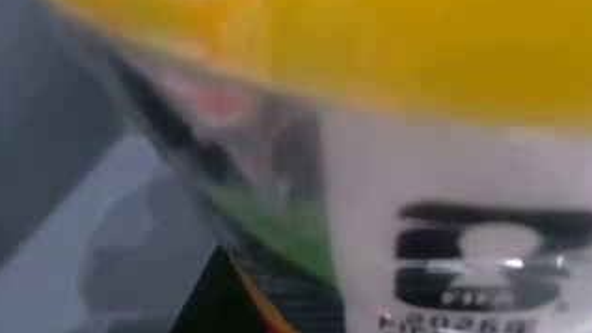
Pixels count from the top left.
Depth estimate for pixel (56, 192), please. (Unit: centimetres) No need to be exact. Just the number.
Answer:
27
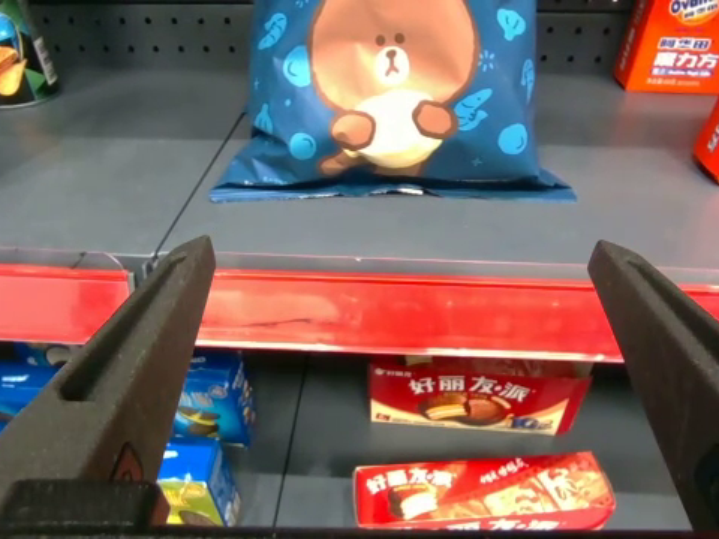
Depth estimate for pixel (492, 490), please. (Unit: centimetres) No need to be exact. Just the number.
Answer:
47
